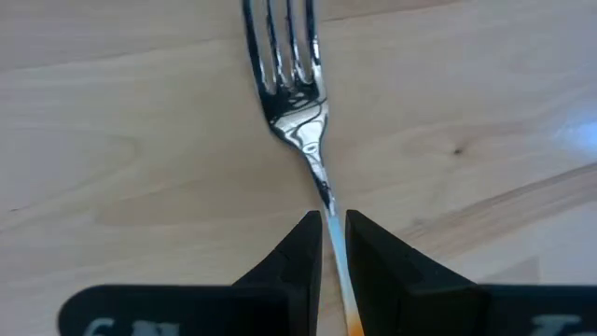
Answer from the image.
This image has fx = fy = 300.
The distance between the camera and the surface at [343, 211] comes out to 13.2 cm.
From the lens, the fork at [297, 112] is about 11.3 cm away.
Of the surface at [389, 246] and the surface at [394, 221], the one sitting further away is the surface at [394, 221].
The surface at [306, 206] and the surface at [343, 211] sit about 1.7 cm from each other.
